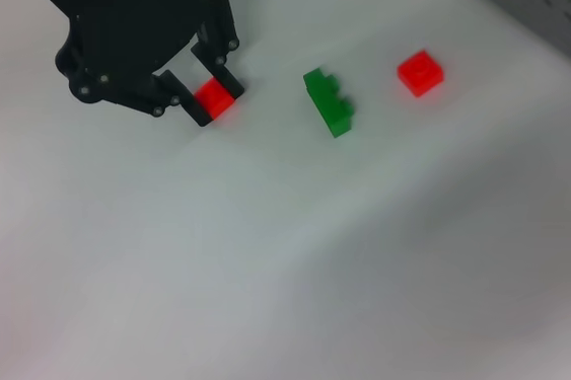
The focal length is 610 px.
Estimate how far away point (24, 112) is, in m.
0.368
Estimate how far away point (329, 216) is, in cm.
29.0
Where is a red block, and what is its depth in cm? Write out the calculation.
Pixel: (421, 73)
Edge pixels: (405, 84), (436, 63)
Apparent size = sqrt((436 - 405)^2 + (84 - 63)^2) = 37 px
True size: about 1.7 cm
Depth = focal length * true size / apparent size = 610 * 1.7 / 37 = 28.0 cm
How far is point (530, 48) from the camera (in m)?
0.293
